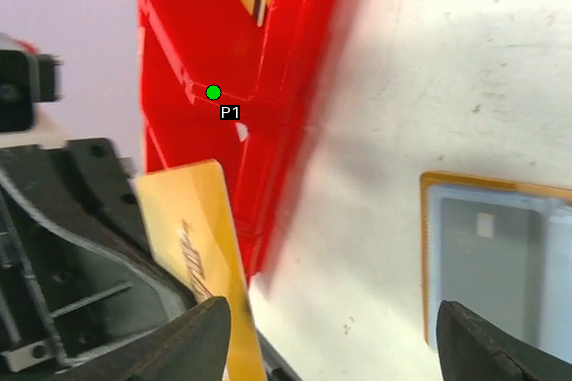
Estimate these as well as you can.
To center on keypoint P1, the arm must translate left.
